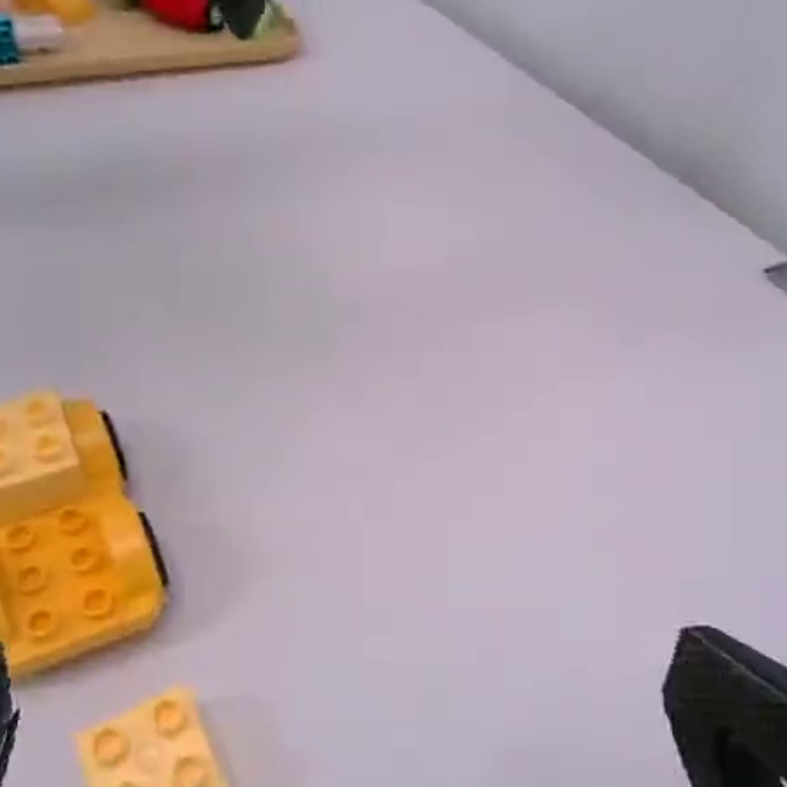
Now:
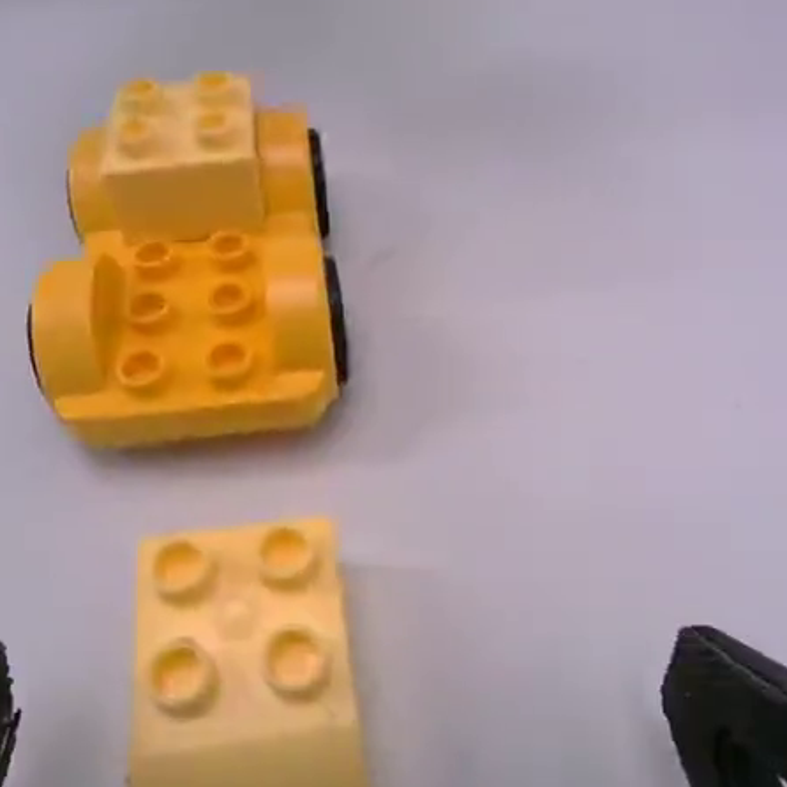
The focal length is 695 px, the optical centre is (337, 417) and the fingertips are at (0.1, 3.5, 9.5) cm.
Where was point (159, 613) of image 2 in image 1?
[102, 774]
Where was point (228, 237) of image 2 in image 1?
[68, 511]
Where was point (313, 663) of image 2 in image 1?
[200, 771]
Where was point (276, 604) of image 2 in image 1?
[171, 745]
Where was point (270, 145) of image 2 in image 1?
[78, 432]
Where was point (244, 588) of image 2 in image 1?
[150, 743]
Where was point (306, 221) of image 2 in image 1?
[115, 482]
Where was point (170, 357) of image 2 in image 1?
[57, 609]
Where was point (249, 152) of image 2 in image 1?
[74, 458]
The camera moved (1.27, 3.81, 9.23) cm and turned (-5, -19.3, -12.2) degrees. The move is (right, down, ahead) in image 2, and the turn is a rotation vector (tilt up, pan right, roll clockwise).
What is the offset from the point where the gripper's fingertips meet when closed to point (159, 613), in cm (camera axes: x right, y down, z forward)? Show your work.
In image 1: (102, 774)
Lens distortion: small
With the camera's turn undone = (102, 774) rotated by (5, 19.3, 12.2) degrees = (291, 652)
Disparity in x = 291 - 159 = 132 px
Pixels from centre = 291 - 337 = -46 px
Depth = (focal length * move right - pixels from centre * move ahead) / disparity = (695 * 1.27 - (-46) * 9.23) / 132 = (882.65 - (-424.58)) / 132 = 1307.23 / 132 = 9.9 cm
Right of the camera = (x - centre x) * depth / focal length = (159 - 337) * 9.9 / 695 = -2.5 cm
Down from the camera = (y - centre y) * depth / focal length = (613 - 417) * 9.9 / 695 = 2.8 cm
Offset = (right, down, depth) - fingertips = (-2.5, 2.8, 9.9) - (0.1, 3.5, 9.5) = (-2.6, -0.7, 0.4) cm
Between the fingers? maybe
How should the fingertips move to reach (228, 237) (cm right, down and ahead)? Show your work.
In image 1: (68, 511)
Lens distortion: small
With the camera's turn undone = (68, 511) rotated by (5, 19.3, 12.2) degrees = (307, 415)
Disparity in y = 415 - 237 = 178 px
Pixels from centre = 415 - 417 = -2 px
Depth = (focal length * move down - pixels from centre * move ahead) / disparity = (695 * 3.81 - (-2) * 9.23) / 178 = (2647.95 - (-18.46)) / 178 = 2666.41 / 178 = 15.0 cm
Right of the camera = (x - centre x) * depth / focal length = (228 - 337) * 15.0 / 695 = -2.4 cm
Down from the camera = (y - centre y) * depth / focal length = (237 - 417) * 15.0 / 695 = -3.9 cm
Offset = (right, down, depth) - fingertips = (-2.4, -3.9, 15.0) - (0.1, 3.5, 9.5) = (-2.5, -7.4, 5.5) cm
Between the fingers? no
